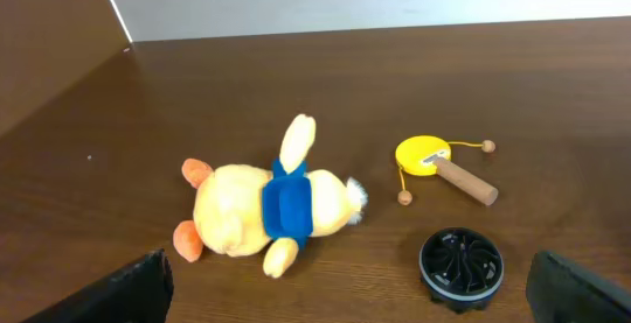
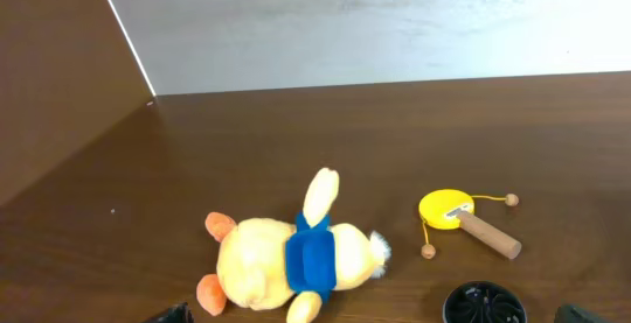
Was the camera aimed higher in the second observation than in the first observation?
Yes.

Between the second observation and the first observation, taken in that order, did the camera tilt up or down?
Down.

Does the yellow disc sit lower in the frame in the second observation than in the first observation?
Yes.

